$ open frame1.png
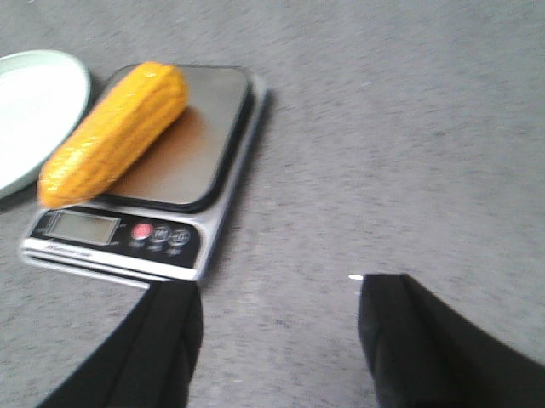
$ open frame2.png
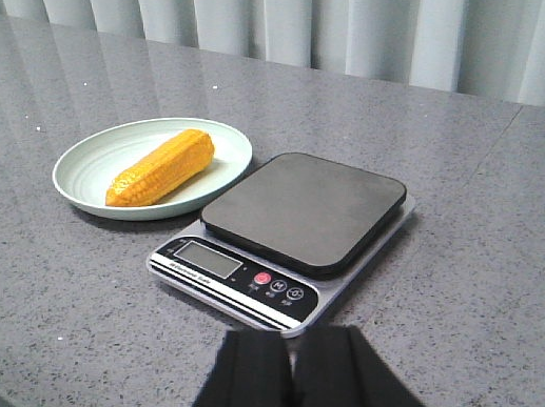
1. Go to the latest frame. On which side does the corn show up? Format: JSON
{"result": "left"}
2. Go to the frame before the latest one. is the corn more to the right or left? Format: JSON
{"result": "left"}
